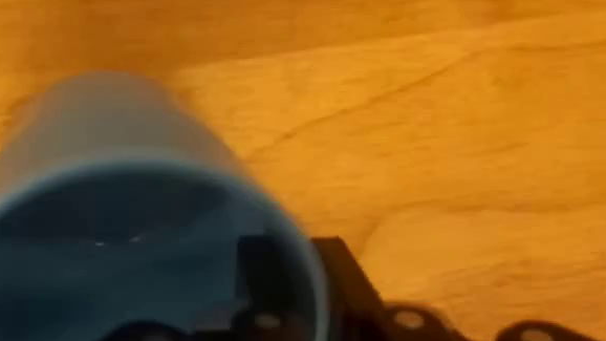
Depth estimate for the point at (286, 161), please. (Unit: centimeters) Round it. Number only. 24
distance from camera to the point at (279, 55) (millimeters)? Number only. 227
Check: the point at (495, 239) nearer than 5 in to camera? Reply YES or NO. NO
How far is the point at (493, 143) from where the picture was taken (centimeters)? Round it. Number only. 26
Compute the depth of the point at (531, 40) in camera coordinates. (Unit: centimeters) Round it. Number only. 25
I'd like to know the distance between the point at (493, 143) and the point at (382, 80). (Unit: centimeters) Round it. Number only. 4
